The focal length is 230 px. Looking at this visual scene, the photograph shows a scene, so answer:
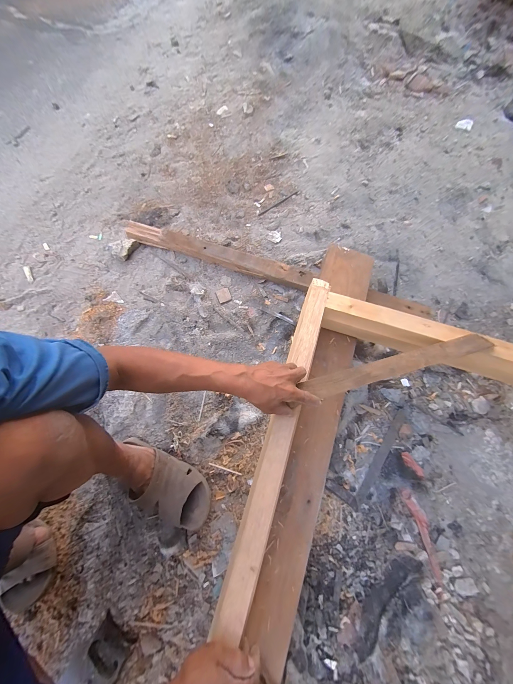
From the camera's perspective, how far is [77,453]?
0.856 ft

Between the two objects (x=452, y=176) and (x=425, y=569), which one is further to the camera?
(x=452, y=176)

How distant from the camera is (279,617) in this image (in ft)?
1.490

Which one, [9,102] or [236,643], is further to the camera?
[9,102]

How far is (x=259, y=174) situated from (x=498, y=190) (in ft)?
3.115

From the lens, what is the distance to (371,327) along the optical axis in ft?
1.868

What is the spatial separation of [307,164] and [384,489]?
115.8 cm

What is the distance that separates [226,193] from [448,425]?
1.067 metres

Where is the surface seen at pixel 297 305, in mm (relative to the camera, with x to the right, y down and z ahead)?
(134, -121, 759)

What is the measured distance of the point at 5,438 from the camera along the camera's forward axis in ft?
0.669

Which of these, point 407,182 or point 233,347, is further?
point 407,182

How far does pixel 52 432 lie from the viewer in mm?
238

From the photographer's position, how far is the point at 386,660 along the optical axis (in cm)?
50.2

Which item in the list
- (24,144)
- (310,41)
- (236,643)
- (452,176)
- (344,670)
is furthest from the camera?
(310,41)

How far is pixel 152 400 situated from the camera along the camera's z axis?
2.138 ft

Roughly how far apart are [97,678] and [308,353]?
2.621 feet

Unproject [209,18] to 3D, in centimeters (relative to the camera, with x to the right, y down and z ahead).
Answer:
(-24.5, -167.4, 119.6)

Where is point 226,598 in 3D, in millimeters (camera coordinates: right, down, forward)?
(-50, 426, 384)

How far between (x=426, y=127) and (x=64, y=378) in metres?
1.569

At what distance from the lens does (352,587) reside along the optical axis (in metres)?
0.551

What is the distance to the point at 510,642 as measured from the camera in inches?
19.82

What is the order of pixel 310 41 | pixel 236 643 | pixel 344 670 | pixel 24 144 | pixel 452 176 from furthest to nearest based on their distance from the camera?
1. pixel 310 41
2. pixel 452 176
3. pixel 24 144
4. pixel 344 670
5. pixel 236 643

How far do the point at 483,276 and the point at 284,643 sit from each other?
115.9 centimetres
